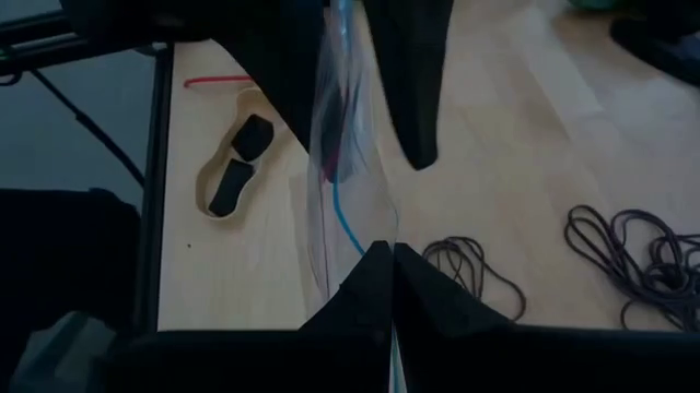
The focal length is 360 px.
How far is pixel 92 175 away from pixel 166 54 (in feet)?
0.556

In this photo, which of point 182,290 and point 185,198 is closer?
point 182,290

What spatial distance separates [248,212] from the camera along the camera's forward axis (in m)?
0.316

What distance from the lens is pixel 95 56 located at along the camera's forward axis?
0.430 metres

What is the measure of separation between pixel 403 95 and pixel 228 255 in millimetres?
247

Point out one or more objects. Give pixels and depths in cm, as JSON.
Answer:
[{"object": "small wooden dish", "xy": [205, 190], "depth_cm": 32.2}]

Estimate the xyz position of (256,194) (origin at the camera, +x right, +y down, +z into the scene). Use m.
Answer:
(-0.088, -0.003, 0.323)

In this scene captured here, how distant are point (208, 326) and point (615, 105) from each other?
16.10 inches

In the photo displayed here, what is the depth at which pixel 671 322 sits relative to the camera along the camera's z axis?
24.6 cm

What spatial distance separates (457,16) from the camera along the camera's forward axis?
0.405 meters

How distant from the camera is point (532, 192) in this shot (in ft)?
0.983

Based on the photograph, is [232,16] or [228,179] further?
[228,179]

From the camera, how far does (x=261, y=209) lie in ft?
1.038

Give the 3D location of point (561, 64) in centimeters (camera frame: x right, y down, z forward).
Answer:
(21.2, -13.6, 35.9)

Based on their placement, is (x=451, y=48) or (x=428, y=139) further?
(x=451, y=48)

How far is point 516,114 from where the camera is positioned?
33.7 centimetres

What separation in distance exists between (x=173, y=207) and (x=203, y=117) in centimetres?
10.5

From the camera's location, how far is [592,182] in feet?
0.979
